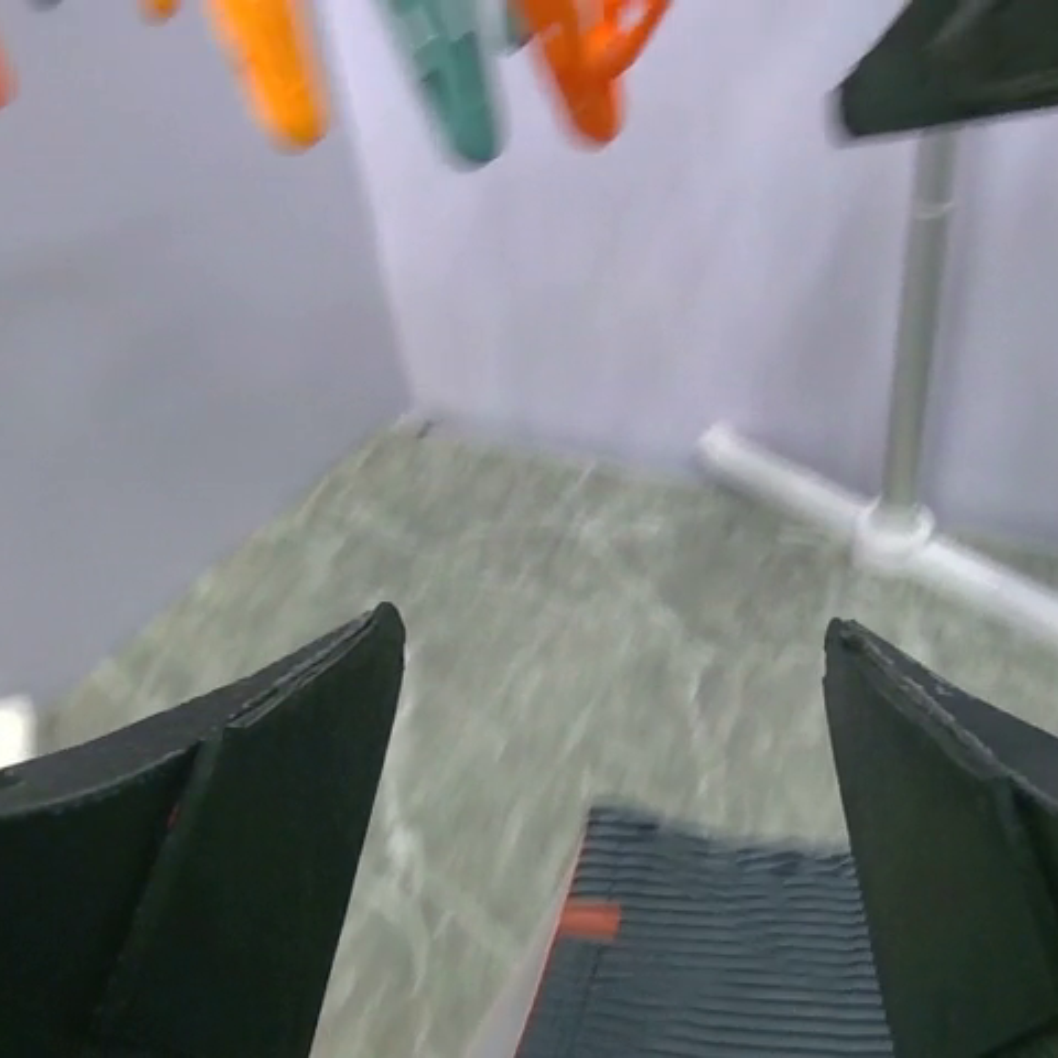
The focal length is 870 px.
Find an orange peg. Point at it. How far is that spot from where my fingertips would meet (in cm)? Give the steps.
Where the fingertips would meet: pixel (610, 637), depth: about 14.9 cm
Orange peg: pixel (267, 38), depth: about 21.0 cm
Forward = object depth - fingertip depth = 21.0 - 14.9 = 6.1 cm
Right of the fingertips: about -8.7 cm
Down from the fingertips: about -14.0 cm
Total distance = sqrt(forward^2 + right^2 + down^2) = sqrt(6.1^2 + (-8.7)^2 + (-14.0)^2) = 17.6 cm
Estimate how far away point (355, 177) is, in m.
0.722
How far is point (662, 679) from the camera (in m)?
0.548
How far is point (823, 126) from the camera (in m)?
0.571
